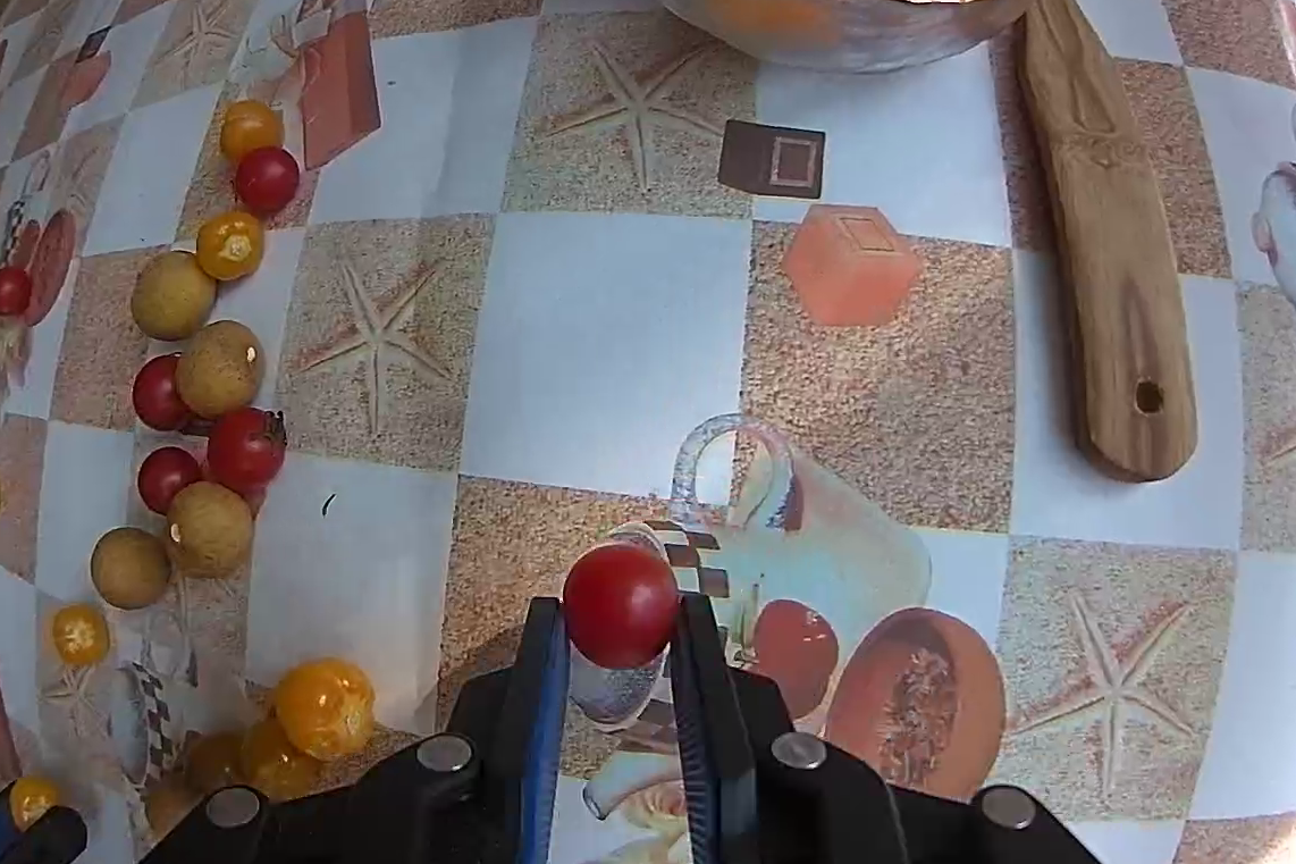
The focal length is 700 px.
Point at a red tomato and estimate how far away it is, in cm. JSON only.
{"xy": [622, 589], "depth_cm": 11.0}
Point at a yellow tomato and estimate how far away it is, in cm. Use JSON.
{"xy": [326, 697], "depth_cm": 14.5}
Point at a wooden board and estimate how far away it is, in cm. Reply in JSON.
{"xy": [1127, 318], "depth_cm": 12.2}
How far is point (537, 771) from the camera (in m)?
0.075
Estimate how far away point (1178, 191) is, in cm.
12.6
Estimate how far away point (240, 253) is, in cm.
17.4
